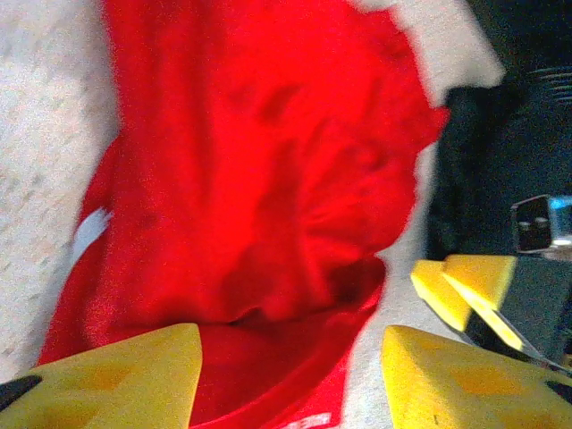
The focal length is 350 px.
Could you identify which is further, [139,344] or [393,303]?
[393,303]

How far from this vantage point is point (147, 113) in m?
0.135

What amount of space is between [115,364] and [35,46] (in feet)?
0.408

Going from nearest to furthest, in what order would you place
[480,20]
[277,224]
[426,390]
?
1. [426,390]
2. [277,224]
3. [480,20]

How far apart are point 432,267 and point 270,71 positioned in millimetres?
207

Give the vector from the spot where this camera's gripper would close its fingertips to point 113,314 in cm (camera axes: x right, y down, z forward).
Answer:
(-7.2, 0.6, 4.7)

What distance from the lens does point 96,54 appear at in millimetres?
142

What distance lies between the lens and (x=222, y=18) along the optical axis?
144 mm

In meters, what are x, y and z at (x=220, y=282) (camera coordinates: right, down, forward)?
(-0.033, 0.035, 0.177)

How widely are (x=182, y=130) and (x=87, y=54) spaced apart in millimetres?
48

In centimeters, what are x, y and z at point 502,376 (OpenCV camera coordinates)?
(4.1, 3.1, 6.6)

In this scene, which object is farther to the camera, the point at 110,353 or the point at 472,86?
the point at 472,86

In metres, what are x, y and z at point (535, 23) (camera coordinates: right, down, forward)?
(0.252, -0.192, 0.348)

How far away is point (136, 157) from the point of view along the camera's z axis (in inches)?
5.34

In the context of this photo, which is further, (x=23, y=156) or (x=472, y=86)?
(x=472, y=86)

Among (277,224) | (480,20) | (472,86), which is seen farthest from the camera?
(472,86)

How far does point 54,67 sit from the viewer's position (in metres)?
0.133

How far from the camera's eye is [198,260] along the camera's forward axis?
0.162m

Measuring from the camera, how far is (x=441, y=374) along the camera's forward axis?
6.4 centimetres

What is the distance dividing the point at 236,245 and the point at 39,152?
95 millimetres

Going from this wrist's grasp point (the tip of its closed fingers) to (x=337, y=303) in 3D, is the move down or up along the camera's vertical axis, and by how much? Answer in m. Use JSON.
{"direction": "down", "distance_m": 0.024}

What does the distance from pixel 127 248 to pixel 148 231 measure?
0.011 meters

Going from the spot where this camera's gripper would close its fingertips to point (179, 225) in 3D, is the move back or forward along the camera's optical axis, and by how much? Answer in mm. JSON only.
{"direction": "forward", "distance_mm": 57}

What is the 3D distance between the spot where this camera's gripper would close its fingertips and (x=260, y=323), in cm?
10.5

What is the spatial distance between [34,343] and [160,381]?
119mm

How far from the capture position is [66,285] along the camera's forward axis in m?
0.144

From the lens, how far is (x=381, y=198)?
0.852ft
